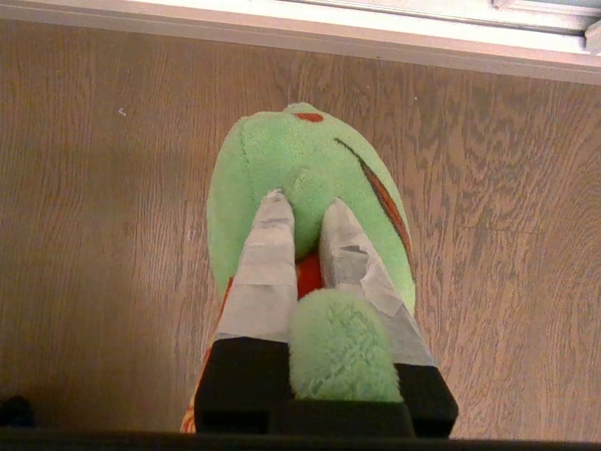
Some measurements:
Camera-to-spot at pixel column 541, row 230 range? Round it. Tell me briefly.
Approximately 63cm.
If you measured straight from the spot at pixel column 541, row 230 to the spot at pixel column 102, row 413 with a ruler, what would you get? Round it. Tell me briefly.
Around 71cm, point to point.
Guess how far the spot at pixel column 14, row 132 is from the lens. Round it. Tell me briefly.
Approximately 53cm.
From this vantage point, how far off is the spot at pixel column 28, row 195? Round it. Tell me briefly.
Depth: 54cm.
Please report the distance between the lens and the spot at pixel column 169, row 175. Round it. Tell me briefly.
Roughly 56cm.
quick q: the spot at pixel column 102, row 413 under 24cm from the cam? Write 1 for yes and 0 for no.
0
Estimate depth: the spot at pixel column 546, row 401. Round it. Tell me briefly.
Looks like 65cm.
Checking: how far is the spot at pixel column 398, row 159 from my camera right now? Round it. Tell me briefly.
It's 60cm away.
